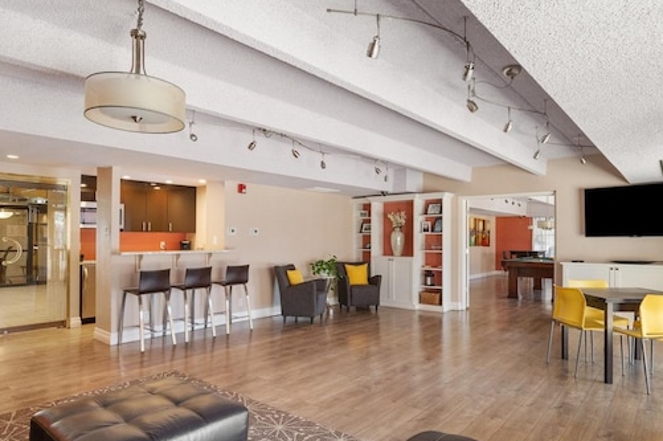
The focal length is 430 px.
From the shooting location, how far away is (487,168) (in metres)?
8.22

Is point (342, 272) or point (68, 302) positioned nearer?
point (68, 302)

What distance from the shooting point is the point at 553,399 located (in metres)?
3.69

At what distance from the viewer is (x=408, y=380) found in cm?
420

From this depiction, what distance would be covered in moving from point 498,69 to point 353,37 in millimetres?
1375

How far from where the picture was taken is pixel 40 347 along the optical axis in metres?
5.52

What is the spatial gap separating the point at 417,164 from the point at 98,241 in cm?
478

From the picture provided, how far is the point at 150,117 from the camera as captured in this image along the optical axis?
2.35 metres

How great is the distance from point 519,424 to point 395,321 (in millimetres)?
4136

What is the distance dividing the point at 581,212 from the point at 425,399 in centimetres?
520

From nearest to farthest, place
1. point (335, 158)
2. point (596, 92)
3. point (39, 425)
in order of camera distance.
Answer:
point (39, 425) < point (596, 92) < point (335, 158)

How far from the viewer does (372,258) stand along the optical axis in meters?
9.21

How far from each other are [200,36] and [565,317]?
4.42 metres

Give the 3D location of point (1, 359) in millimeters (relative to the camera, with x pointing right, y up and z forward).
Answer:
(-3771, -1595, 4945)

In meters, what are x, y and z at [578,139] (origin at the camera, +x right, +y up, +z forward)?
(3.56, 1.15, 6.17)

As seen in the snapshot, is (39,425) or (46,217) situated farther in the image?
(46,217)

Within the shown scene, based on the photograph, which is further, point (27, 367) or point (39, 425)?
point (27, 367)

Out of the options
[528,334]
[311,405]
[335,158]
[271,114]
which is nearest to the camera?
[311,405]

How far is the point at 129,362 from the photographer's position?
4877mm

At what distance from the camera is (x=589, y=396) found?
12.3 ft

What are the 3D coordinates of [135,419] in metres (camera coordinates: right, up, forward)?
(-1.03, -1.04, 2.25)

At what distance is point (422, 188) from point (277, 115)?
5318 mm

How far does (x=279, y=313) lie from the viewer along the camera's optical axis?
313 inches
